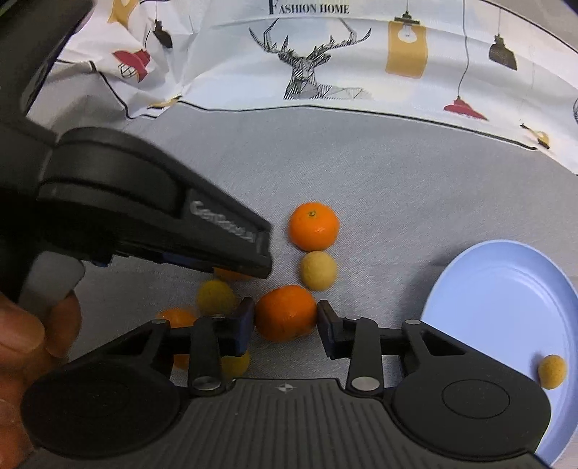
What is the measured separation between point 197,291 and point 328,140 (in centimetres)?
20.5

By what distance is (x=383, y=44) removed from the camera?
31.2 cm

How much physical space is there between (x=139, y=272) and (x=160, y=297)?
0.035m

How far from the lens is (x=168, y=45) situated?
0.340 metres

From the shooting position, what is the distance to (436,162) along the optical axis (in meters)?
0.254

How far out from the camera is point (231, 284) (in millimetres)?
194

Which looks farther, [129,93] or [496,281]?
[129,93]

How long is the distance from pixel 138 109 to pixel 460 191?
45.7 cm

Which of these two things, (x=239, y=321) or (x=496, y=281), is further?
(x=496, y=281)

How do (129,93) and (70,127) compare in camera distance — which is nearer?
(70,127)

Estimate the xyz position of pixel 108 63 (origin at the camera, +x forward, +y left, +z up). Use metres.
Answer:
(0.254, 0.249, 0.251)

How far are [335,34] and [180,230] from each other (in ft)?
1.402

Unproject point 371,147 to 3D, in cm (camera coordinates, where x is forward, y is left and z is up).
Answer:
(26.9, -9.2, 10.2)

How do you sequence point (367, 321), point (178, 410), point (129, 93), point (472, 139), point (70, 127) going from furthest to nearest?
point (129, 93) → point (472, 139) → point (70, 127) → point (367, 321) → point (178, 410)

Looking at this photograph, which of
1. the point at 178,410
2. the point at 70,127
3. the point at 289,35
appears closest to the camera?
the point at 178,410

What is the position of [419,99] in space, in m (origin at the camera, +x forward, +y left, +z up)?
(0.324, -0.196, 0.212)

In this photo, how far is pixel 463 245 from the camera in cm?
20.0

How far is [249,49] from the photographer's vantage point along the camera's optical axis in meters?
0.364

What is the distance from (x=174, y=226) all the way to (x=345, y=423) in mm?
60

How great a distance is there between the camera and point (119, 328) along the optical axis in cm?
17.8

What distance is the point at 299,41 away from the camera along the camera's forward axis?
0.343m

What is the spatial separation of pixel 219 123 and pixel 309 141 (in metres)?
0.121

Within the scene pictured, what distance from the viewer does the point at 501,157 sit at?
254 mm
